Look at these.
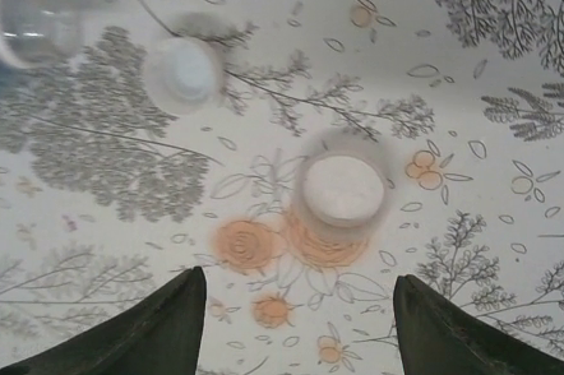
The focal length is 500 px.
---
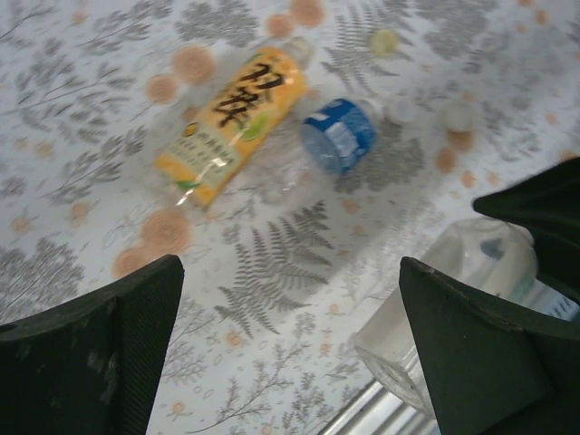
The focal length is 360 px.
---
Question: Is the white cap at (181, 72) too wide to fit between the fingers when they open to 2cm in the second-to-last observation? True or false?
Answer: True

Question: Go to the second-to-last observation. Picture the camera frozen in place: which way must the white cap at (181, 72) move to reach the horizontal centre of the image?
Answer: Right

